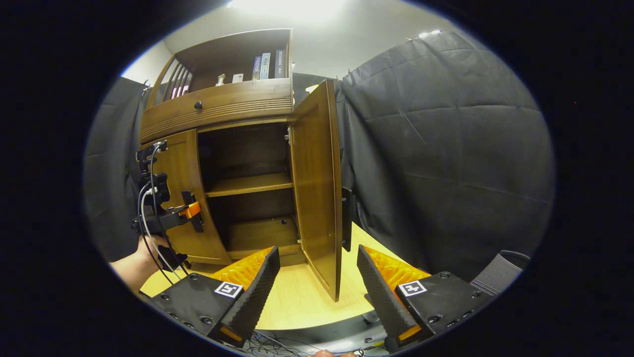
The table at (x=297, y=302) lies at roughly 38 cm from the camera.
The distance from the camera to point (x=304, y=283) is 48 cm.
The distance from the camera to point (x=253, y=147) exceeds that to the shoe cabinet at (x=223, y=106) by 39 cm.
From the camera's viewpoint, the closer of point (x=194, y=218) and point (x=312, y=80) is point (x=194, y=218).
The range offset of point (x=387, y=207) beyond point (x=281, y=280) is 53 cm.
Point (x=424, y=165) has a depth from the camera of 72 cm.
